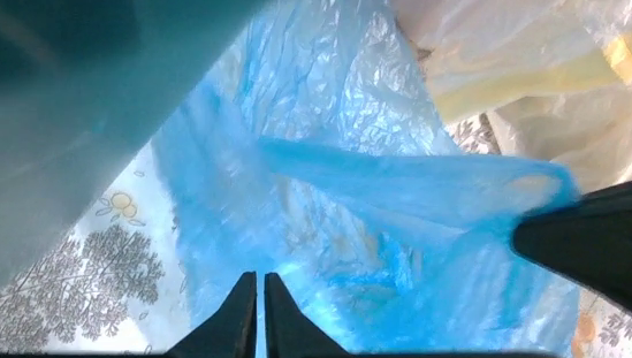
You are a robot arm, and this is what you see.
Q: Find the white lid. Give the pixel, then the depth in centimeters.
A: This photo doesn't show any white lid.
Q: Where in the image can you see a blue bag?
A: column 332, row 219
